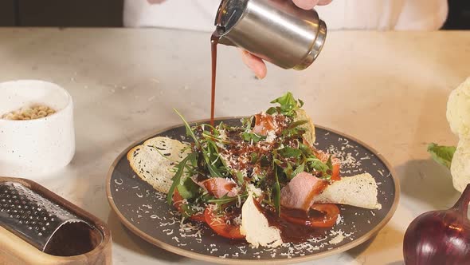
As the crow flies, the tomato slice seen at (x=316, y=220) to the grilled bread slice seen at (x=352, y=192) is 0.05 metres.
As the crow flies, the arugula leaf seen at (x=178, y=176) to the point at (x=359, y=168) is 0.20 metres.
As the crow flies, the prosciutto slice seen at (x=302, y=191) to the point at (x=133, y=222) is 0.16 metres.
As the crow flies, the point at (x=468, y=158) to the point at (x=113, y=127) is 0.42 metres.
The range from the camera to the point at (x=468, y=158) is 1.02 metres.
The grilled bread slice seen at (x=352, y=192) sits 1.00 metres from the camera.
The prosciutto slice seen at (x=302, y=191) lies at roughly 0.99 metres from the camera.
